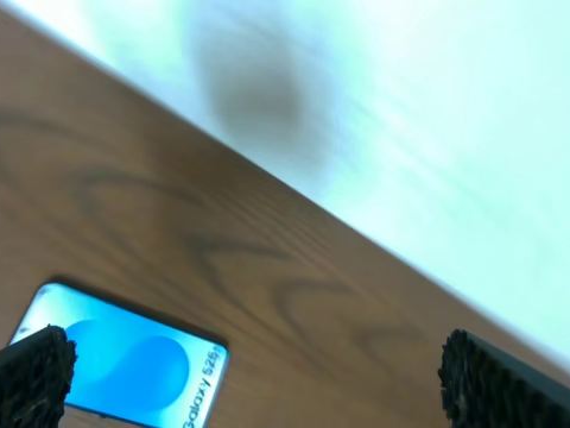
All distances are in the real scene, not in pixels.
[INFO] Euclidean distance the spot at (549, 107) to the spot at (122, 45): 0.289 metres
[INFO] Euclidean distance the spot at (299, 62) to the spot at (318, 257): 0.208 metres
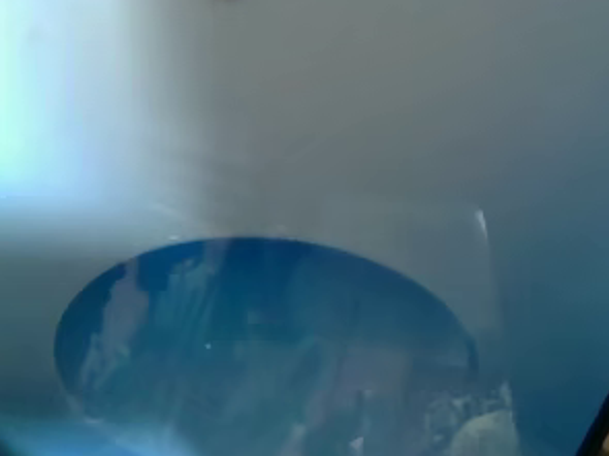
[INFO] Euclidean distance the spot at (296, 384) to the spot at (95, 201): 0.030 metres
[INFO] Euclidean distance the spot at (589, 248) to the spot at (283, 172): 0.029 metres
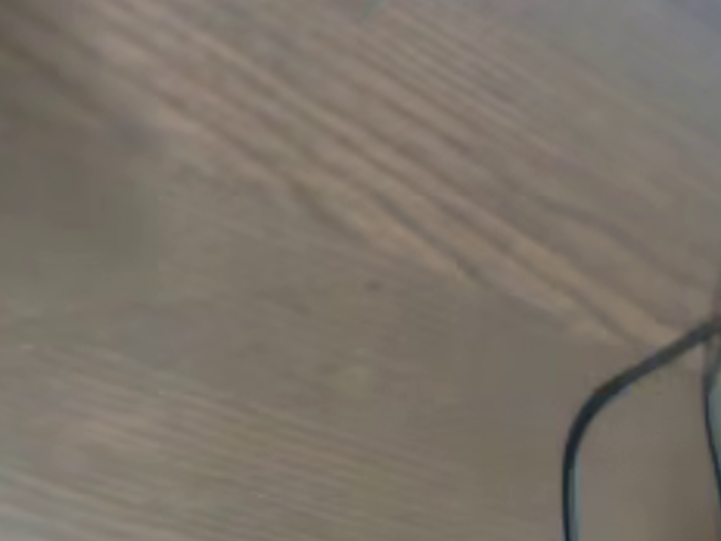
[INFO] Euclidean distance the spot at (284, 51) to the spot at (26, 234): 0.135 metres
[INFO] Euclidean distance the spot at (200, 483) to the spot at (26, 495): 0.067 metres
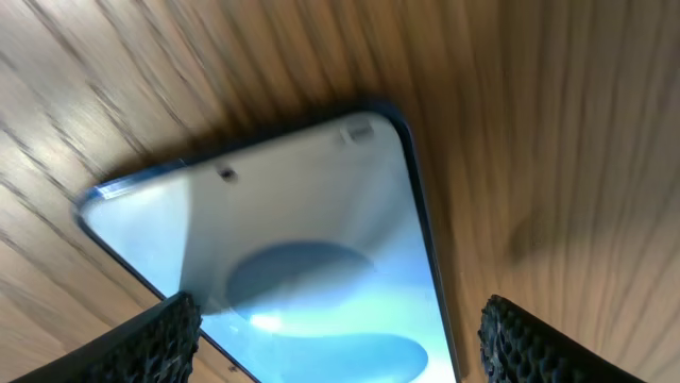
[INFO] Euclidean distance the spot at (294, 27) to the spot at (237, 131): 0.025 metres
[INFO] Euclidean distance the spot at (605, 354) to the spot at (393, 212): 0.148 metres
